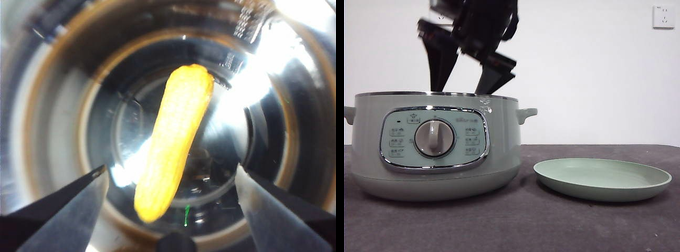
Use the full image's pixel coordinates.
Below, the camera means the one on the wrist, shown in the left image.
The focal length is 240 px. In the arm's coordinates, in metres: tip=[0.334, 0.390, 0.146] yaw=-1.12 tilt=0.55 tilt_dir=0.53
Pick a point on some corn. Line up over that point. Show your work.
Corn: pixel (175, 138)
Where the gripper would land: (174, 170)
Error right in the image ≈ 0.001 m
Error up in the image ≈ 0.024 m
Image right, in the arm's axes = (cos(yaw), sin(yaw)) = (cos(-1.12), sin(-1.12)) = (0.436, -0.900)
Image up, in the arm's axes = (-sin(yaw), cos(yaw)) = (0.900, 0.436)
Move = error right · image right + error up · image up = 0.001 · (0.436, -0.900) + 0.024 · (0.900, 0.436) = (0.022, 0.010) m
New position = tip + move = (0.334, 0.390) + (0.022, 0.010) = (0.356, 0.400) m
Length of the move = √(0.022² + 0.010²) = 0.024 m
Lined up before the move (within 0.02 m)? 0.024 ≥ 0.02, so no
